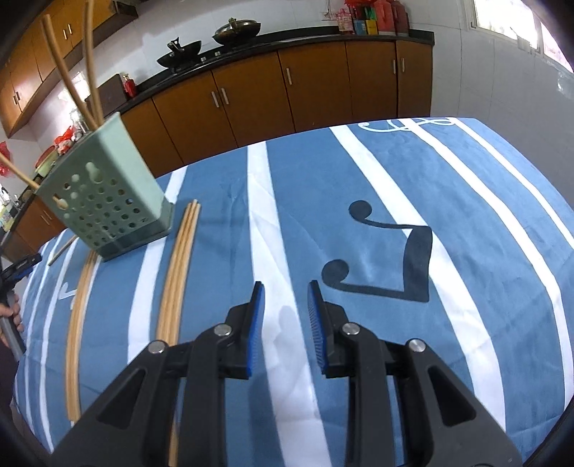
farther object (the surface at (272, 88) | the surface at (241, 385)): The surface at (272, 88)
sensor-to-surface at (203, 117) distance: 111 cm
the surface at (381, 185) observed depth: 22 cm
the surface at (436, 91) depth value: 114 cm
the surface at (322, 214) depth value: 20 cm
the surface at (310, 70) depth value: 103 cm
